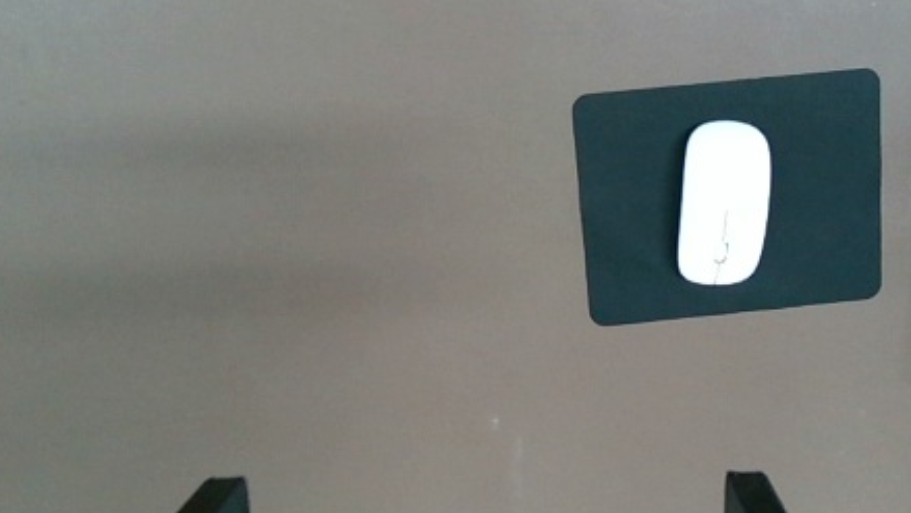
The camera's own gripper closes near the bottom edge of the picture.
The approach-axis offset between the TCP and the white mouse is 0.37 meters.
Measured against the claw, the white mouse lies right.
